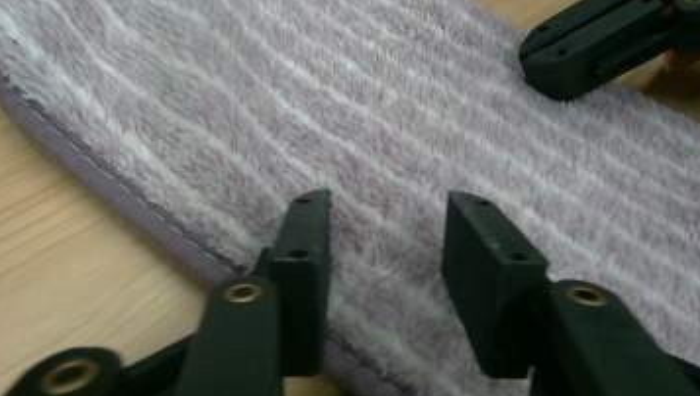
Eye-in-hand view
**Question:** Estimate how far from the lens pixel (334, 257) is. (in centimetres) Roughly is fine. Spell it out.
**Answer:** twelve centimetres

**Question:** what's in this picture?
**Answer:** a black robot gripper is held open over a fuzzy striped greyish-purple cloth on a light wood-look surface, with part of another black gripper-like thing at the top right.

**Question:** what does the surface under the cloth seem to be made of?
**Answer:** light wood, or something wood-look

**Question:** Camera-wise, pixel (140, 204) or pixel (306, 53), which is closer?
**Answer:** pixel (140, 204)

**Question:** which of pixel (375, 208) and the towel at (373, 104) does the camera see from farther away
**Answer:** the towel at (373, 104)

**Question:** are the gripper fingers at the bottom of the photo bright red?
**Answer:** no, they're black

